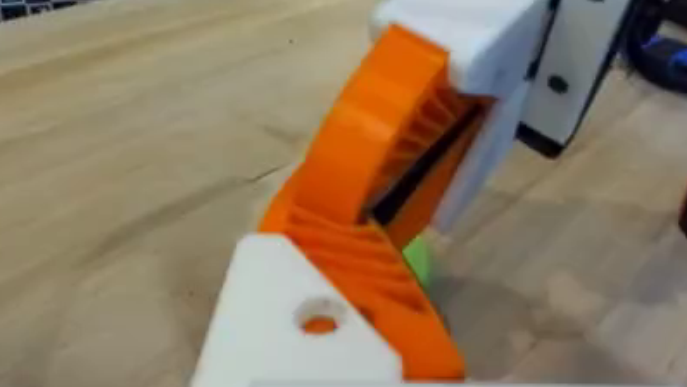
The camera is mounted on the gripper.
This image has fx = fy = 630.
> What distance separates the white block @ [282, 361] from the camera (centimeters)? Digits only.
10.5
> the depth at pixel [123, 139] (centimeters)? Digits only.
46.8
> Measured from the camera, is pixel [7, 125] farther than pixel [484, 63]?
Yes.
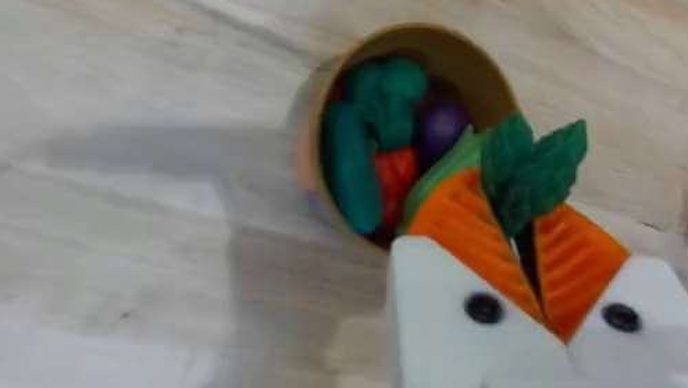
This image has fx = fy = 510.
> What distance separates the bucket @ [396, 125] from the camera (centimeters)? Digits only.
32.4
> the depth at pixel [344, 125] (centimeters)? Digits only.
31.1
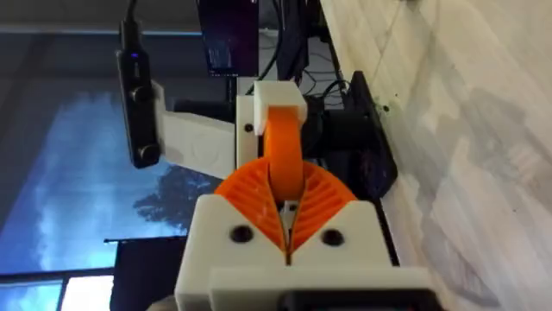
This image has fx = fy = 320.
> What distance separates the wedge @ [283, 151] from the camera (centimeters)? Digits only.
18.7
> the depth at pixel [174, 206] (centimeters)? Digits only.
246.2
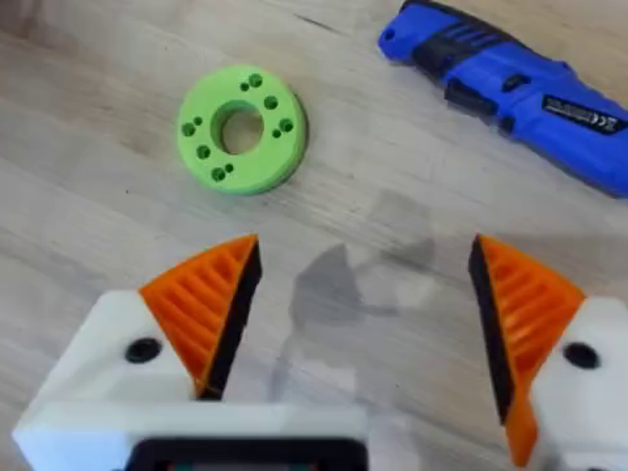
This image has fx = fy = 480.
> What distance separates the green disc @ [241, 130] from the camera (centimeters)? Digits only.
34.9
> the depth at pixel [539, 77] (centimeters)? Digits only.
26.4
